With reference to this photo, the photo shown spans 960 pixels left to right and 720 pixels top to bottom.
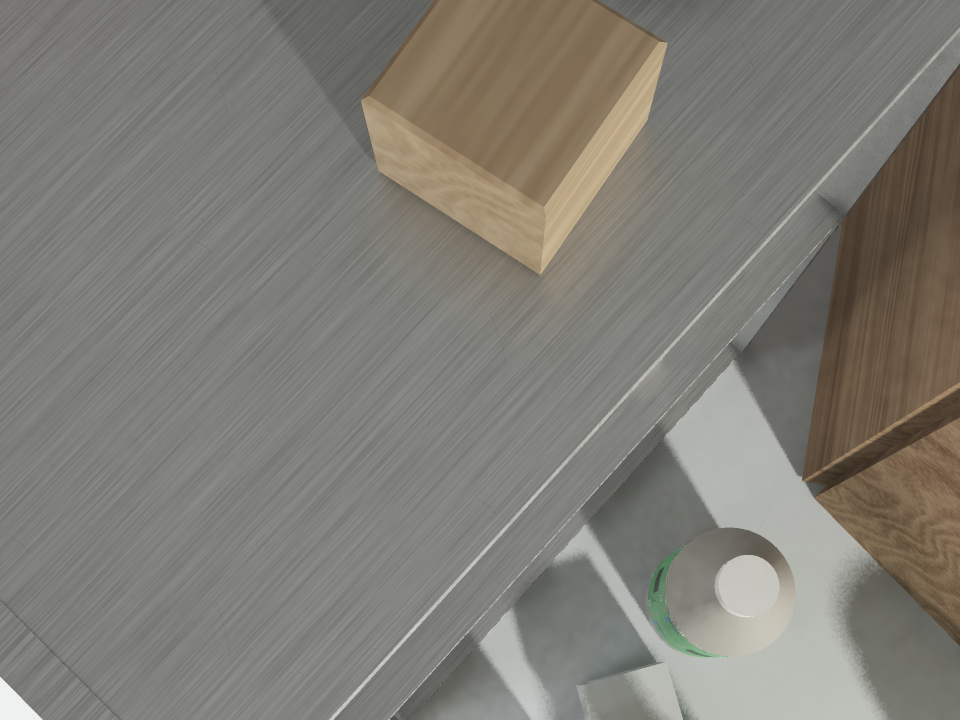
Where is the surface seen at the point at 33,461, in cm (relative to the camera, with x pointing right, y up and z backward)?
(-10.3, -2.3, -33.1)

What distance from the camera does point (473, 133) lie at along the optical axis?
0.297m

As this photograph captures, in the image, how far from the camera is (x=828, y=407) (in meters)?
0.853

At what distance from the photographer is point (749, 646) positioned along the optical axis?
0.748 meters

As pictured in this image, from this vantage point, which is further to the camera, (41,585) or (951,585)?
(951,585)

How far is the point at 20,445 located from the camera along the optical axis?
1.088ft

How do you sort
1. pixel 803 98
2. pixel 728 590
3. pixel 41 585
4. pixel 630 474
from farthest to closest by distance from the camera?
pixel 630 474
pixel 728 590
pixel 803 98
pixel 41 585

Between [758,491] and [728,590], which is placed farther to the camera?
[758,491]

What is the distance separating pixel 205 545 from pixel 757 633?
47.3cm

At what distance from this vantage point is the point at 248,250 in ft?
1.118

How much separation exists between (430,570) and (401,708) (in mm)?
561

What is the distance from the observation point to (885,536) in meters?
0.830

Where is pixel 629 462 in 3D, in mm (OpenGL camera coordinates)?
(93, -63, -890)

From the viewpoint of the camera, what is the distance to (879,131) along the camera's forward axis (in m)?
0.548

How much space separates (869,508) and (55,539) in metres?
0.583

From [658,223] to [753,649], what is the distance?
46.1cm

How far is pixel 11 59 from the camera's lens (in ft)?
1.154
